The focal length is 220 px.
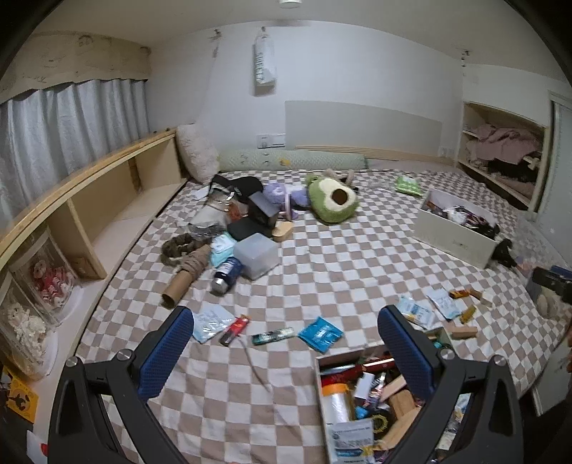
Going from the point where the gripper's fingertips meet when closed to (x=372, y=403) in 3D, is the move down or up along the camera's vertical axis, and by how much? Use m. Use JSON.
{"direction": "down", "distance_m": 0.214}

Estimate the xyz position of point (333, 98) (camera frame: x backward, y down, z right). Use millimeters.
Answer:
(-1099, -891, 304)

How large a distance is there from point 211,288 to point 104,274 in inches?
13.03

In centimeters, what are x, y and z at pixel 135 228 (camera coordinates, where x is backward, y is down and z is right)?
(-68.4, -6.1, -55.2)

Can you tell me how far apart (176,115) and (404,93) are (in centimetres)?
149.8

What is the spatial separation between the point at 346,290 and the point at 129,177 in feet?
3.665

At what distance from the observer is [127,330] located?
0.370 meters

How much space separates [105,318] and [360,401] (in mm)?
571

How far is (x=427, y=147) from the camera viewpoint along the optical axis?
1.267 meters

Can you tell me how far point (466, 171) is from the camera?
125.4cm

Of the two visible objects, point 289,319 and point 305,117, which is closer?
point 289,319

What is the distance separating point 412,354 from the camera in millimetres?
70

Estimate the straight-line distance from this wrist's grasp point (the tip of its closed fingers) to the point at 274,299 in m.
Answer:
0.379

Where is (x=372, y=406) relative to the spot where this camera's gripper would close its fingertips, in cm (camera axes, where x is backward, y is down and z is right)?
(-12.2, 21.8, 13.9)

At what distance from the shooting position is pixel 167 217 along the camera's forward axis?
76.2cm

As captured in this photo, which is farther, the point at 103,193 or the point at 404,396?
the point at 103,193

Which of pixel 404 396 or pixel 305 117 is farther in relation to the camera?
pixel 305 117

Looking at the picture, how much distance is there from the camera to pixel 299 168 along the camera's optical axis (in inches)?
47.71

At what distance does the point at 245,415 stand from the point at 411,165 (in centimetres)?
158.3

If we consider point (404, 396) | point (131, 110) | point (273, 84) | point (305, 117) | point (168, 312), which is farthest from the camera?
point (305, 117)

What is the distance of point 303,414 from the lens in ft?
0.895

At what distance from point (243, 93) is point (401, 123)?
1055 mm

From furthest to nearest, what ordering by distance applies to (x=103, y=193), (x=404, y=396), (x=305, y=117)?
(x=305, y=117)
(x=103, y=193)
(x=404, y=396)

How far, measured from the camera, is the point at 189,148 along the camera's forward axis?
0.931m

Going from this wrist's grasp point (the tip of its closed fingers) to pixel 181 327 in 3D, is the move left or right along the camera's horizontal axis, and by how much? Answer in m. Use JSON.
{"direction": "left", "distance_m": 0.050}

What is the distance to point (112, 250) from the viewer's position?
0.571 meters

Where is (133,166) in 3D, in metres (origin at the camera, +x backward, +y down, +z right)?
(-0.910, -0.412, -0.793)
